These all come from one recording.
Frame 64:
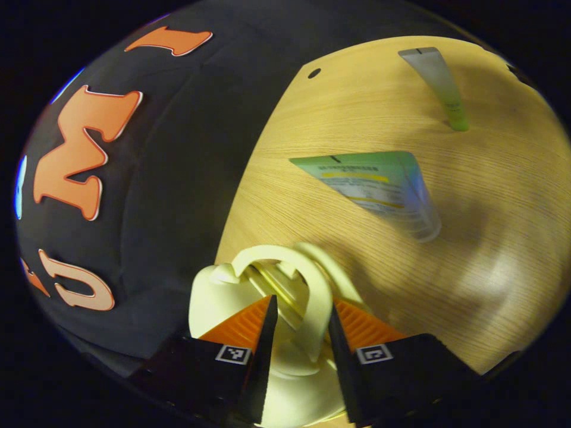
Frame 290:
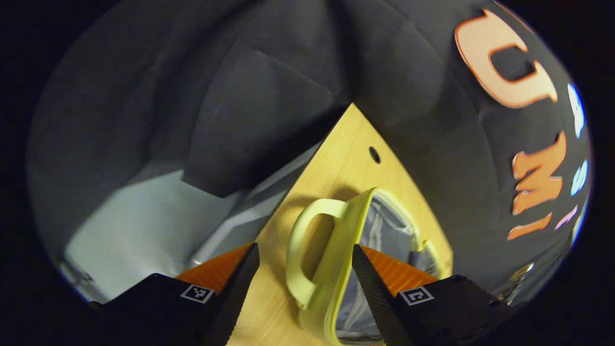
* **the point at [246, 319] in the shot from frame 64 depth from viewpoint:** 9.3 centimeters
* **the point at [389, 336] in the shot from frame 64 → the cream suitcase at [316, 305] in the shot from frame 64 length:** 5.4 centimeters
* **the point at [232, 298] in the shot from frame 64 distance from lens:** 14.4 centimeters
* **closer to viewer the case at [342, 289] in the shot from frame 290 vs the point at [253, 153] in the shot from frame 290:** the case at [342, 289] in the shot from frame 290
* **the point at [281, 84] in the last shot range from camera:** 46.3 centimeters
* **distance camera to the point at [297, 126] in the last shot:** 60.1 centimeters
